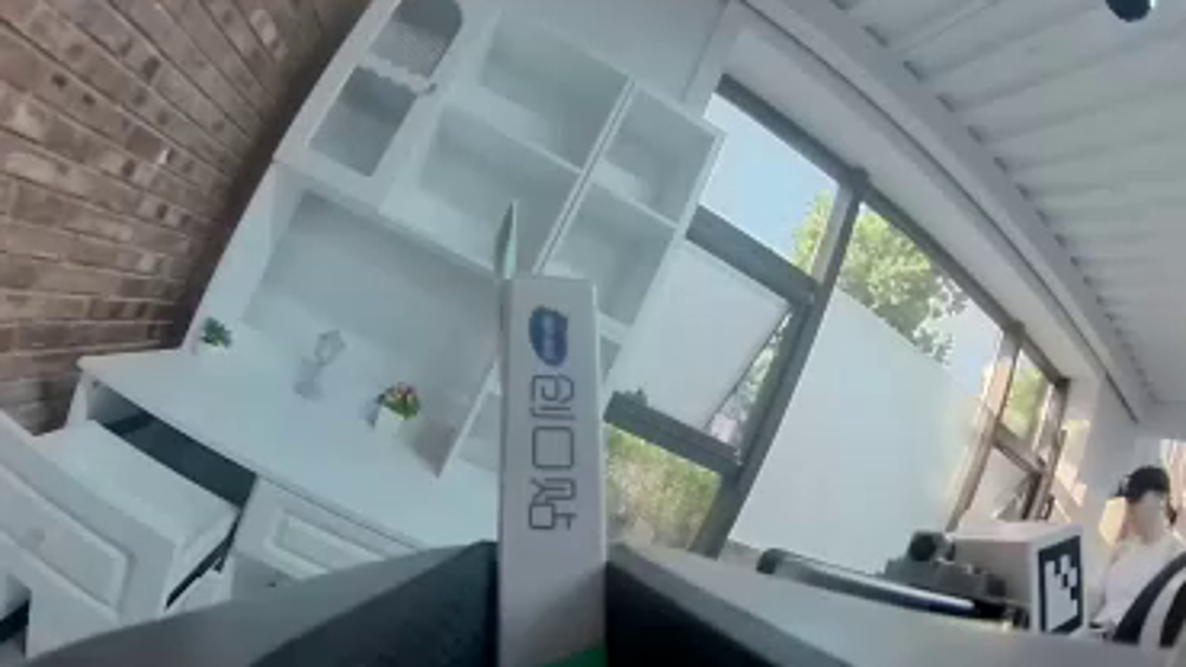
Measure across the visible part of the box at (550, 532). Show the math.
Physical size ≈ 2.2 cm
Endpoints: (498, 532), (604, 532)
Apparent size = 604 − 498 = 106 px
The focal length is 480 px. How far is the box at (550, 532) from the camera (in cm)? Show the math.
Distance = focal length × physical size / apparent size = 480 × 2.2 / 106 = 10.0 cm
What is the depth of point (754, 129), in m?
2.040
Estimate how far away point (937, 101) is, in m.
1.753
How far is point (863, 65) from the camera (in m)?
1.658
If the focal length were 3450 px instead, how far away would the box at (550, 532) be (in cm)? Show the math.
Distance = focal length × physical size / apparent size = 3450 × 2.2 / 106 = 71.6 cm
